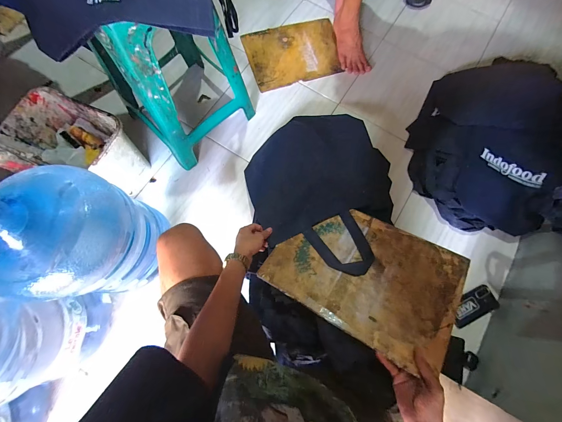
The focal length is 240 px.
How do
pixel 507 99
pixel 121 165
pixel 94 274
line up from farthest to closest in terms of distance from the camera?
pixel 507 99 > pixel 121 165 > pixel 94 274

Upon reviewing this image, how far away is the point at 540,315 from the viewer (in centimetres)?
63.4

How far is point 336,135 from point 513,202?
0.648m

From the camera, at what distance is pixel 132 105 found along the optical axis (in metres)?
0.815

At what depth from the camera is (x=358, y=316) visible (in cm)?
50.7

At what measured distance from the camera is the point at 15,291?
0.435 metres

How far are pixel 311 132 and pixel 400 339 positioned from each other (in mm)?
637

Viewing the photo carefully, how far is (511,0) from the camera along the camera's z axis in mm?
1163

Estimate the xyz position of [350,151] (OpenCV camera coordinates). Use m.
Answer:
(0.225, -0.192, 0.784)

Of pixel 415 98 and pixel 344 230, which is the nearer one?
pixel 344 230

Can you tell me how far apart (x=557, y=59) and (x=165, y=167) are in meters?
1.735

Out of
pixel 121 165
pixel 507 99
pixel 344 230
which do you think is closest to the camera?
pixel 344 230

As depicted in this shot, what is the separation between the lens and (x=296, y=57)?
3.294ft

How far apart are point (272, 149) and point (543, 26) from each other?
1402 millimetres

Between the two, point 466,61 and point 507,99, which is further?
point 466,61

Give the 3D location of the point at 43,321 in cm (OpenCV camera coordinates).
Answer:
(-48.7, 22.7, 50.0)

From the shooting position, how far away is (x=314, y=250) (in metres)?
0.605

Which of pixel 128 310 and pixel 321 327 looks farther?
pixel 128 310

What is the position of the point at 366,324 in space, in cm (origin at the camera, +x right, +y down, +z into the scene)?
(17.5, 23.2, 49.7)

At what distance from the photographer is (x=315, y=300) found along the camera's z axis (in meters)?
0.525

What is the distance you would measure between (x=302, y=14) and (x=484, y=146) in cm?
92.9

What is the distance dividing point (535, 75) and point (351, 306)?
113.5cm

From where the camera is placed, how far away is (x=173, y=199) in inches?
33.20
